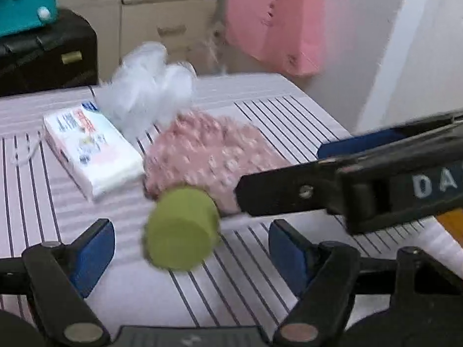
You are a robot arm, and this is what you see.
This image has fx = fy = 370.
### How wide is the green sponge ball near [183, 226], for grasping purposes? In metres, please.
0.039 m

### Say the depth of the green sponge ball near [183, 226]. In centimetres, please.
18.7 cm

